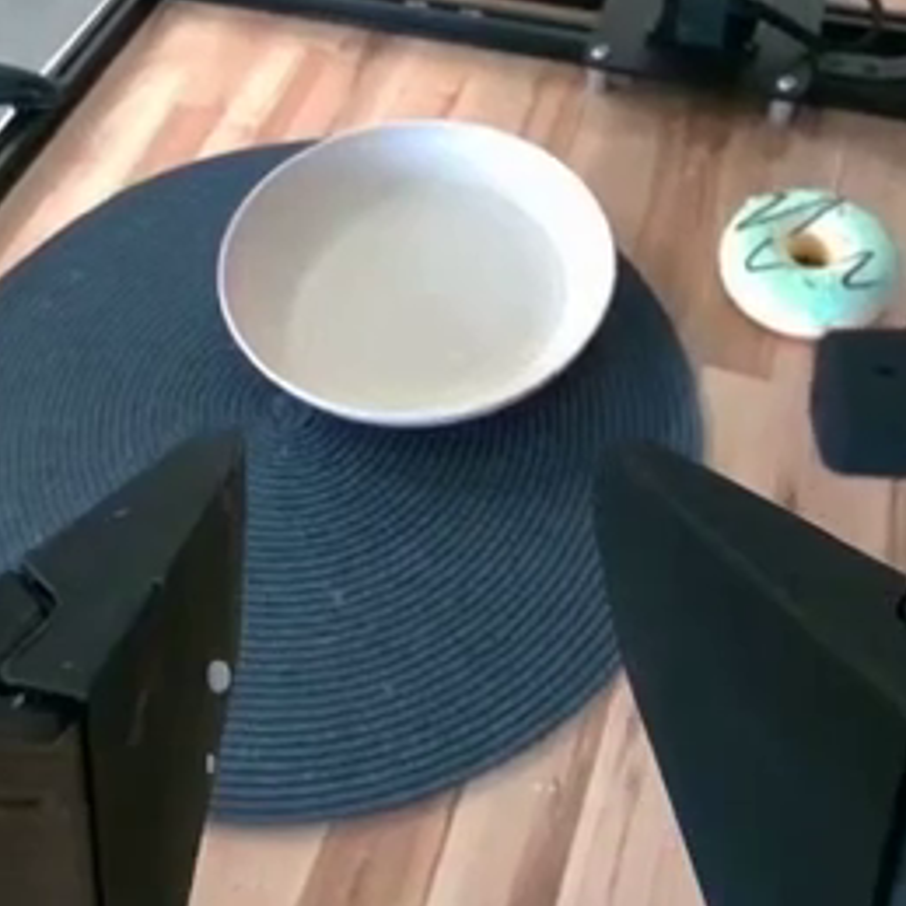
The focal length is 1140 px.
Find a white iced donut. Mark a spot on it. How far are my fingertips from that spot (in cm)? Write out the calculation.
Where the fingertips would meet: at (446, 491), depth ≈ 11.0 cm
White iced donut: at (809, 253), depth ≈ 56.5 cm
Ahead = object depth - fingertip depth = 56.5 - 11.0 = 45.5 cm
Right of the fingertips ≈ 22.4 cm
Down from the fingertips ≈ -3.9 cm
Total distance = sqrt(ahead^2 + right^2 + down^2) = sqrt(45.5^2 + 22.4^2 + (-3.9)^2) = 50.9 cm
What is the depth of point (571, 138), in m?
0.675
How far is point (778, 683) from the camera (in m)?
0.073
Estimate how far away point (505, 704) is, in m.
0.458
